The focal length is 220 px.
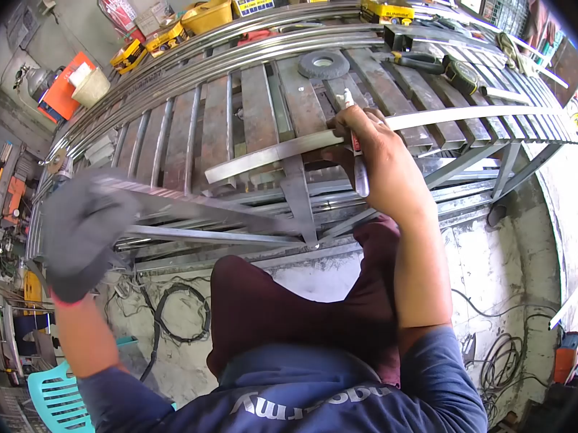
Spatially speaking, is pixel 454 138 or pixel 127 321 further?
pixel 127 321

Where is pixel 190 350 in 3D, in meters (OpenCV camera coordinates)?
(-0.564, 0.775, 1.022)

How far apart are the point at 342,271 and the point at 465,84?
3.191 ft

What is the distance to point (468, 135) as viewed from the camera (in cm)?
27.4

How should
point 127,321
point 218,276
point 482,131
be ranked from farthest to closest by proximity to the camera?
point 127,321 > point 218,276 > point 482,131

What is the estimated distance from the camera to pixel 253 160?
28.9 cm

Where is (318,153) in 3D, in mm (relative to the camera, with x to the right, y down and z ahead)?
(38, -80, 275)

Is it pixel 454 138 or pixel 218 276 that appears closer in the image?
pixel 454 138

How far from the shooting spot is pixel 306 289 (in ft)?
3.514

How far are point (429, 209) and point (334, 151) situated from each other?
0.139m

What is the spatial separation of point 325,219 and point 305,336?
1.909 feet

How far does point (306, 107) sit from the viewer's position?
0.316 meters

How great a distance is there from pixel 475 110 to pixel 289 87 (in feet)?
1.162

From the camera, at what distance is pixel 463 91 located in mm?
288

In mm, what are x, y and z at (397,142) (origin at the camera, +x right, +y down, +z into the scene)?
(119, -80, 212)

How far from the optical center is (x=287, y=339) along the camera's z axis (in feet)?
1.527

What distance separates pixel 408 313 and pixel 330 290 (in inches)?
31.45

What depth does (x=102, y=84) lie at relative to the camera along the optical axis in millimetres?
496

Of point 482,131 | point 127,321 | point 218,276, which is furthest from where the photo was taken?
point 127,321

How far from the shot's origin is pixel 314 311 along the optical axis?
0.483 meters

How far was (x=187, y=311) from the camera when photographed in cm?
110.1

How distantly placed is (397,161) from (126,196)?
253 mm
